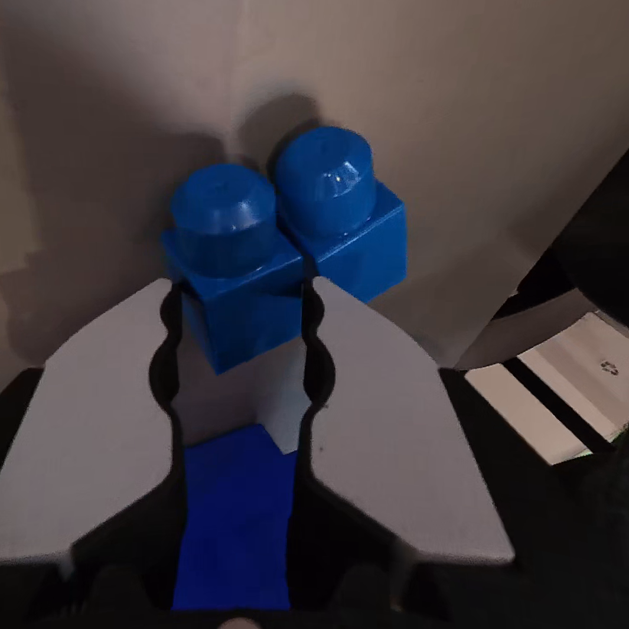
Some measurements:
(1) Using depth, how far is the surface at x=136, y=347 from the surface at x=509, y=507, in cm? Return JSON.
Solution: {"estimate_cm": 7.0}
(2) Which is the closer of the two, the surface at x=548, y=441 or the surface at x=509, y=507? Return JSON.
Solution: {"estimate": "surface at x=509, y=507"}
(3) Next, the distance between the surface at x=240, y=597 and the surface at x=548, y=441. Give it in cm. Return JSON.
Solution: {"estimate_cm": 212.8}
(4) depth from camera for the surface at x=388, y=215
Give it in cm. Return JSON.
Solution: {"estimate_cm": 14.3}
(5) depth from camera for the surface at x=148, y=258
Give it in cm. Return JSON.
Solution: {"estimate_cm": 14.2}
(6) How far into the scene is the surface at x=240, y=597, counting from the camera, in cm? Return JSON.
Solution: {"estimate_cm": 19.6}
